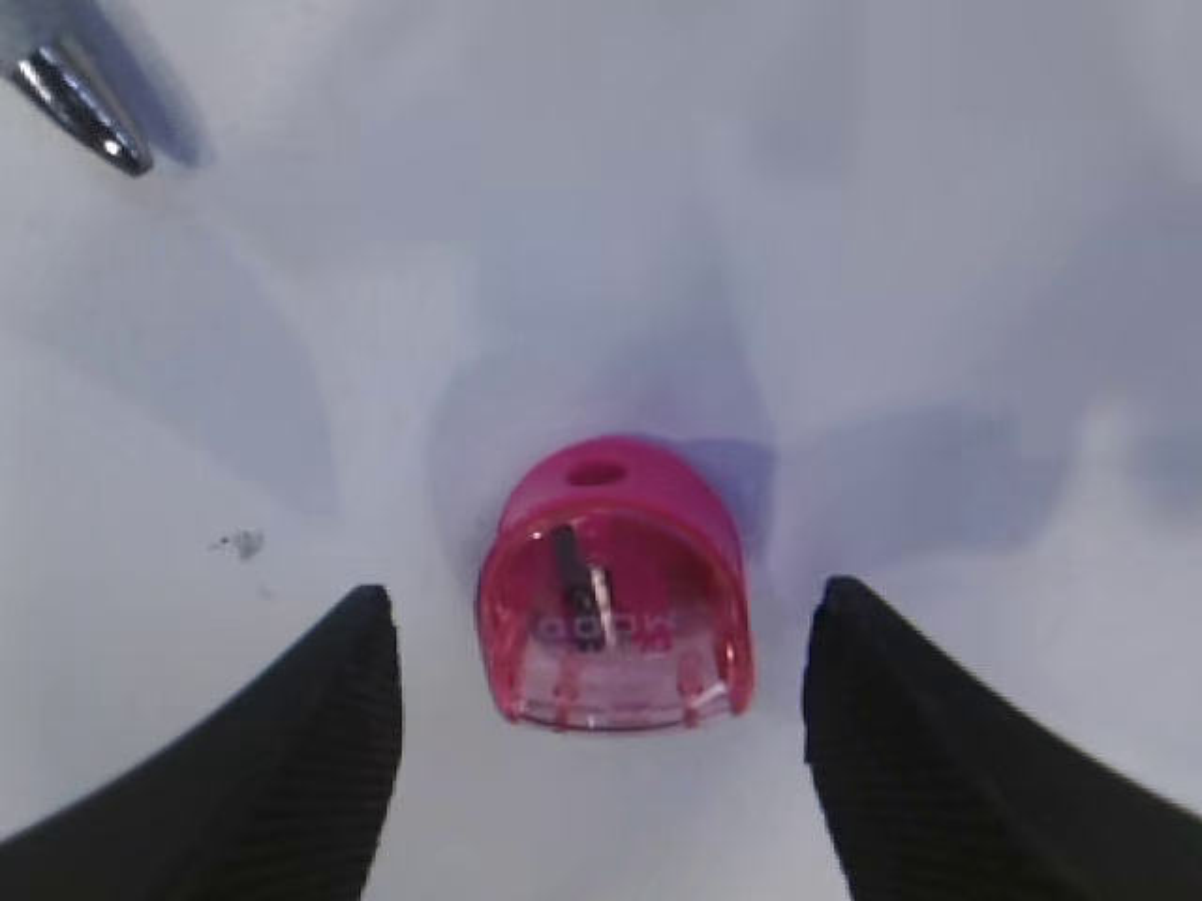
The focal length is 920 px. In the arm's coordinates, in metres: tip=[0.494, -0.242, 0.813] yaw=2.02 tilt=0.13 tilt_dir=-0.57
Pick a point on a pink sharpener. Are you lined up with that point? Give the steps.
Pink sharpener: pixel (611, 618)
Spot straight below the gripper: (595, 607)
Offset right in the picture ~ 0.001 m
Offset up in the picture ~ -0.002 m
Picture right, in the arm's axes = (cos(yaw), sin(yaw)) = (cos(2.02), sin(2.02)) = (-0.434, 0.901)
Picture up, in the arm's axes = (-sin(yaw), cos(yaw)) = (-0.901, -0.434)
Move = offset right * picture right + offset up * picture up = 0.001 * (-0.434, 0.901) + (-0.002) * (-0.901, -0.434) = (0.001, 0.002) m
Goal = tip + move = (0.494, -0.242) + (0.001, 0.002) = (0.495, -0.240) m
Distance to move = sqrt(0.001**2 + 0.002**2) = 0.002 m
Lined up (within 0.02 m)? 0.002 < 0.02, so yes
